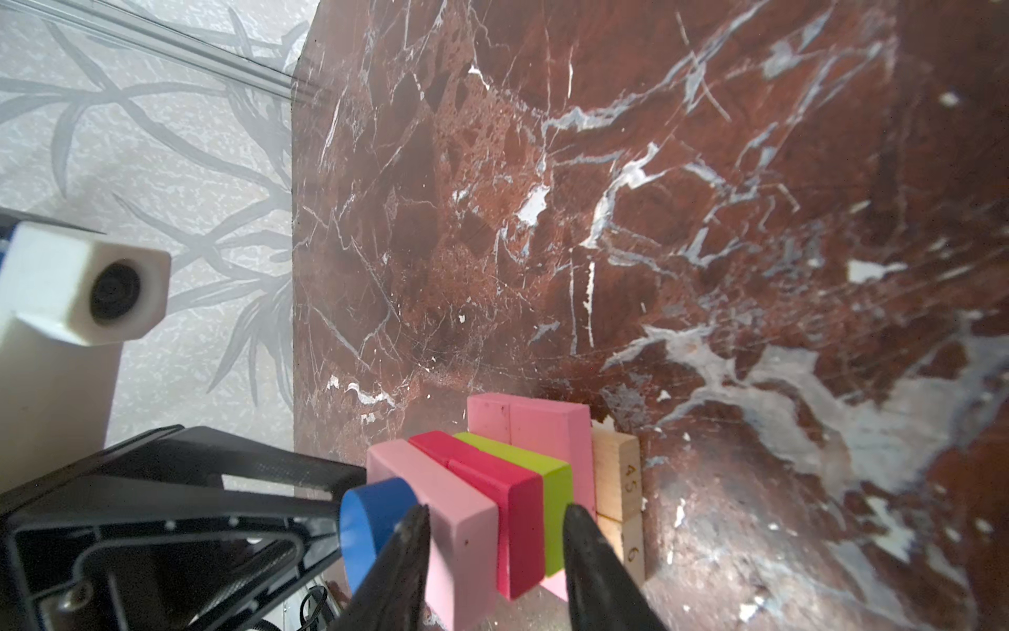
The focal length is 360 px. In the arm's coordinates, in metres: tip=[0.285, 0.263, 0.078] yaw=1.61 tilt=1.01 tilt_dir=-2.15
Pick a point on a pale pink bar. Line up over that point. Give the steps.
Pale pink bar: pixel (460, 592)
Where the gripper would land: (487, 521)
Gap right in the picture ≈ -0.002 m
Gap up in the picture ≈ -0.015 m
Picture right, in the arm's axes = (cos(yaw), sin(yaw)) = (cos(1.61), sin(1.61)) = (-0.039, 0.999)
Picture up, in the arm's axes = (-sin(yaw), cos(yaw)) = (-0.999, -0.039)
Move = gap right * picture right + gap up * picture up = -0.002 * (-0.039, 0.999) + (-0.015) * (-0.999, -0.039) = (0.015, -0.001) m
Goal = tip + move = (0.285, 0.263) + (0.015, -0.001) = (0.300, 0.262) m
Distance to move = sqrt(0.015^2 + (-0.001)^2) = 0.015 m
Lined up already (within 0.02 m)? 0.015 < 0.02, so yes
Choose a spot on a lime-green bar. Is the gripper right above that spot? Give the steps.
Lime-green bar: pixel (555, 469)
Where the gripper would land: (487, 521)
Gap right in the picture ≈ -0.002 m
Gap up in the picture ≈ 0.006 m
Picture right, in the arm's axes = (cos(yaw), sin(yaw)) = (cos(1.61), sin(1.61)) = (-0.039, 0.999)
Picture up, in the arm's axes = (-sin(yaw), cos(yaw)) = (-0.999, -0.039)
Move = gap right * picture right + gap up * picture up = -0.002 * (-0.039, 0.999) + 0.006 * (-0.999, -0.039) = (-0.006, -0.002) m
Goal = tip + move = (0.285, 0.263) + (-0.006, -0.002) = (0.279, 0.261) m
Distance to move = sqrt((-0.006)^2 + (-0.002)^2) = 0.006 m
Lined up (within 0.02 m)? 0.006 < 0.02, so yes
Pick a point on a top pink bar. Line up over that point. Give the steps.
Top pink bar: pixel (548, 428)
Where the gripper would land: (487, 521)
Gap right in the picture ≈ -0.012 m, ignoring height (the point only appears right of the landing spot because of the viewpoint)
Gap up in the picture ≈ 0.014 m
Picture right, in the arm's axes = (cos(yaw), sin(yaw)) = (cos(1.61), sin(1.61)) = (-0.039, 0.999)
Picture up, in the arm's axes = (-sin(yaw), cos(yaw)) = (-0.999, -0.039)
Move = gap right * picture right + gap up * picture up = -0.012 * (-0.039, 0.999) + 0.014 * (-0.999, -0.039) = (-0.014, -0.013) m
Goal = tip + move = (0.285, 0.263) + (-0.014, -0.013) = (0.271, 0.250) m
Distance to move = sqrt((-0.014)^2 + (-0.013)^2) = 0.019 m
Lined up already (within 0.02 m)? 0.019 < 0.02, so yes
